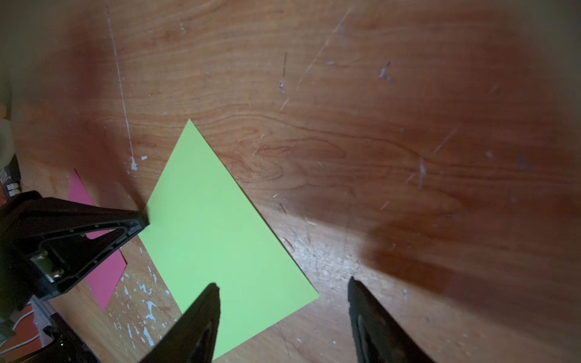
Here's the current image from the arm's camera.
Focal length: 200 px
What direction, left or right, puts the gripper in line with the pink paper seen at (x=103, y=277)?
Answer:
left
